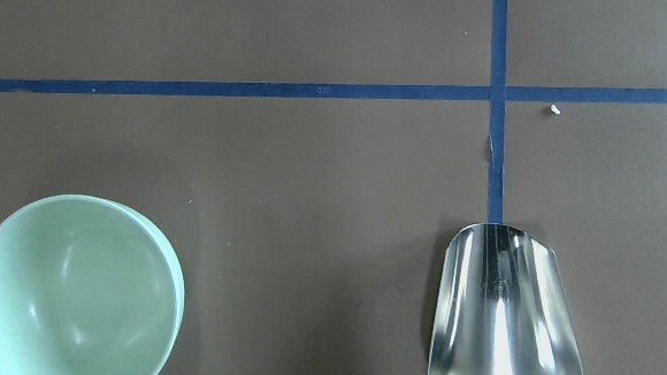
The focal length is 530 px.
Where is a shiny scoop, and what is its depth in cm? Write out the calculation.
Pixel: (504, 343)
Endpoints: (436, 315), (569, 315)
Size in pixels = 569 - 436 = 133 px
True size ≈ 8.8 cm
Distance = focal length * true size / size in pixels = 530 * 8.8 / 133 = 35.1 cm
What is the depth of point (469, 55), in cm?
36.9
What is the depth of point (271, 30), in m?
0.378
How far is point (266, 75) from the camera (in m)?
0.378
